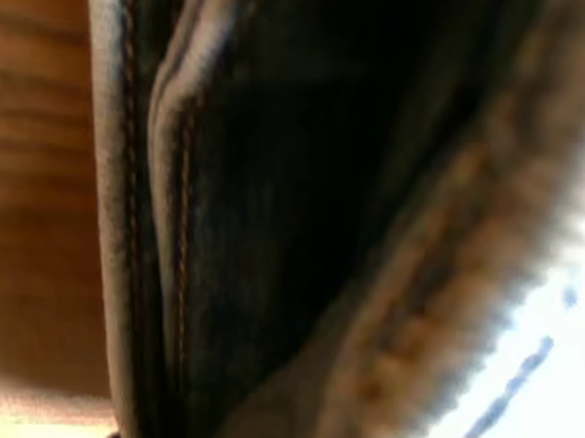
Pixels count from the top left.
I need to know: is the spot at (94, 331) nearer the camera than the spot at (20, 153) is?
no
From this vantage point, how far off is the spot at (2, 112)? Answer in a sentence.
The spot at (2, 112) is at a depth of 10.9 centimetres.
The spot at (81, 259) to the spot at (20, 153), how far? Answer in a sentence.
Taking depth into account, the spot at (81, 259) and the spot at (20, 153) are 2.8 centimetres apart.
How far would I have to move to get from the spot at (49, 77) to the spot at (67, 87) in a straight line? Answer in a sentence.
The Euclidean distance from the spot at (49, 77) to the spot at (67, 87) measures 0.4 centimetres.
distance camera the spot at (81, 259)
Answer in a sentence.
Along the camera's viewing axis, the spot at (81, 259) is 13.1 centimetres out.
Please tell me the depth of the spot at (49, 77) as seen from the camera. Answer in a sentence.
The spot at (49, 77) is at a depth of 11.0 centimetres.
